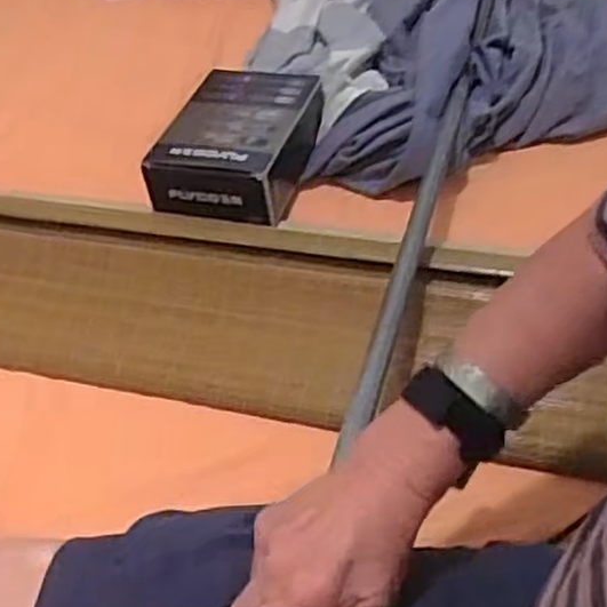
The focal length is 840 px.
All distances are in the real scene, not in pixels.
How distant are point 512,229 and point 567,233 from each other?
43.4 centimetres

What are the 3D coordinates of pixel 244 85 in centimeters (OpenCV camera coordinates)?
(-6.7, -24.6, 94.7)

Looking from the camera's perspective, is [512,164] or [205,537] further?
[512,164]

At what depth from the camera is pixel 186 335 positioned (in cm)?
78.3

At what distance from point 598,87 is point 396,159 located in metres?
0.243

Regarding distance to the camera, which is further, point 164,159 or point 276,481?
point 164,159

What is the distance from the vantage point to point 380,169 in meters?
0.895

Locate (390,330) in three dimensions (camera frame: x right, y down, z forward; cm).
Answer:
(6.5, 2.1, 63.1)

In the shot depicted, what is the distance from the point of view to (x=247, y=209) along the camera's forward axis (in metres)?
0.851

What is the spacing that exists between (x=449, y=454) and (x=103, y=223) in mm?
517

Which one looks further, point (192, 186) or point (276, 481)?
point (192, 186)

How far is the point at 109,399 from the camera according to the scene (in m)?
0.756

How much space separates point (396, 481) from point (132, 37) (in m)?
0.992

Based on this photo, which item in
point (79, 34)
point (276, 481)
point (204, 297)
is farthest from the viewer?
point (79, 34)

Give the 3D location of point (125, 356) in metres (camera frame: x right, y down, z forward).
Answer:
(-0.164, 0.048, 0.776)

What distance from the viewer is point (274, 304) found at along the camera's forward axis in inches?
30.80

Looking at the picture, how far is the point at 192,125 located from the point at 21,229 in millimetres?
209

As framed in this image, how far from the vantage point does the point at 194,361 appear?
0.767 m

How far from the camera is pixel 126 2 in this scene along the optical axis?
3.999 ft

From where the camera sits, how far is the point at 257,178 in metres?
0.834

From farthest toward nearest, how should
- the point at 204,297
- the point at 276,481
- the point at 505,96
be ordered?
the point at 505,96, the point at 204,297, the point at 276,481

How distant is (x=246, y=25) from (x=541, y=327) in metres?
0.946

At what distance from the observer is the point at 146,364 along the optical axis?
769 mm
